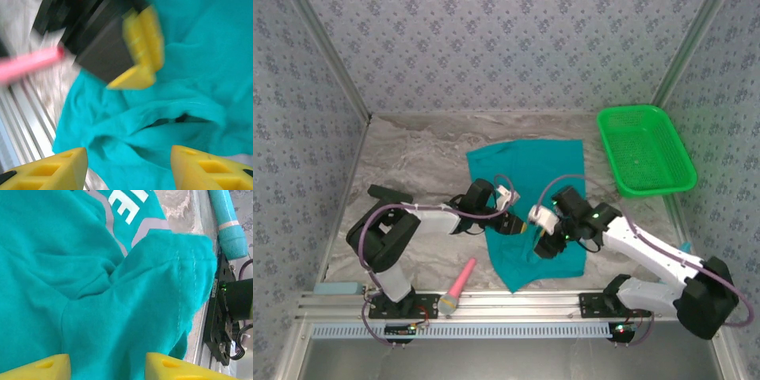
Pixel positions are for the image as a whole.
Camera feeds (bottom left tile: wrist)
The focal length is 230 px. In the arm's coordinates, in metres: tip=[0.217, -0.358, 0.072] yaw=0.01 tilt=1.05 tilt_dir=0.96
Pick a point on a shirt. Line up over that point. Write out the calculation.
Shirt: at (20, 256)
Going straight down, the gripper lands at: (51, 364)
Offset right in the image ≈ -0.024 m
Offset up in the image ≈ 0.053 m
Image right, in the arm's axes = (cos(yaw), sin(yaw)) = (cos(0.01), sin(0.01)) = (1.000, 0.010)
Image up, in the arm's axes = (-sin(yaw), cos(yaw)) = (-0.010, 1.000)
Move = offset right × image right + offset up × image up = -0.024 × (1.000, 0.010) + 0.053 × (-0.010, 1.000) = (-0.025, 0.053) m
Target = tip + move = (0.217, -0.358) + (-0.025, 0.053) = (0.192, -0.305) m
Length of the move = √((-0.025)² + 0.053²) = 0.059 m
Lined up to begin with (within 0.02 m)? 0.059 ≥ 0.02, so no
